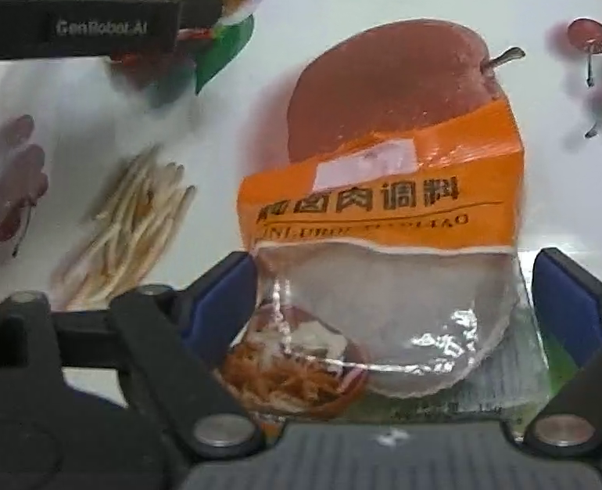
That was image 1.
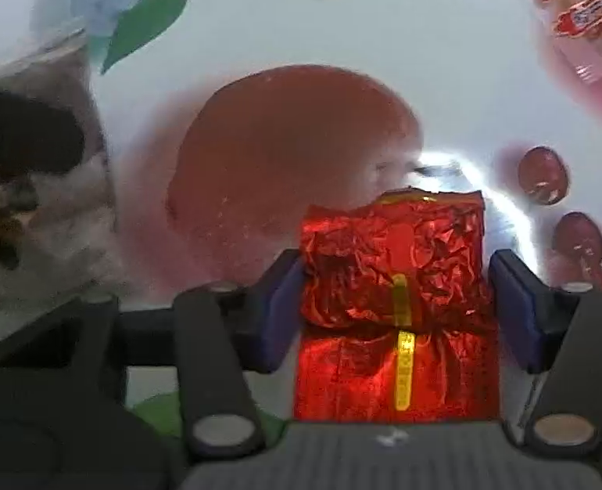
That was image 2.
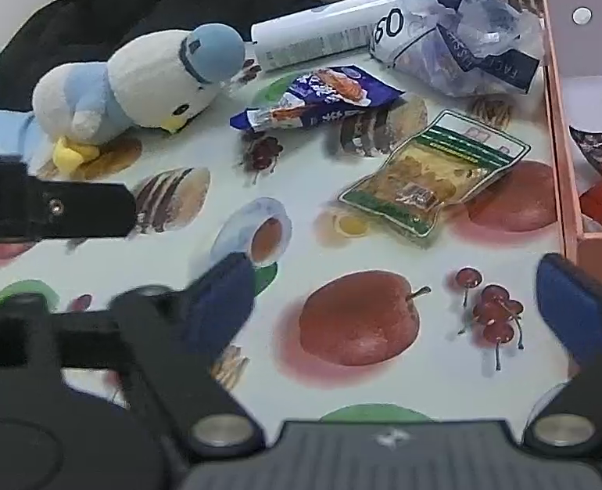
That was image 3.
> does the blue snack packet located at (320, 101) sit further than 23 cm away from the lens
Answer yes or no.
yes
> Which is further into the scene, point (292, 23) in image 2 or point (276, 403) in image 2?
point (292, 23) in image 2
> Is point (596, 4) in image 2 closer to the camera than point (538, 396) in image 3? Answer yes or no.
yes
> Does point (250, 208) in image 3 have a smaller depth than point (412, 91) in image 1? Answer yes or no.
no
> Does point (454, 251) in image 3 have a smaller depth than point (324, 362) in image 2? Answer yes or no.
no
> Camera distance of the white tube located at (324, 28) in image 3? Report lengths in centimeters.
63.9
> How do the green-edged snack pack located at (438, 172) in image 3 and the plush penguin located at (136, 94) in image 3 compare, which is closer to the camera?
green-edged snack pack
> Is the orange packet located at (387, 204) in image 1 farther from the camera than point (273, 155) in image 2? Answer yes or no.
no
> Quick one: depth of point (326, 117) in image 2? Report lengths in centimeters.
19.0
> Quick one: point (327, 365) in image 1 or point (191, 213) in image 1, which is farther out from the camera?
point (191, 213) in image 1
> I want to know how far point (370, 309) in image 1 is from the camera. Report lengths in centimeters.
12.9
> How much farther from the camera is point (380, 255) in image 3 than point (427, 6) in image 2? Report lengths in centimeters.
24.1
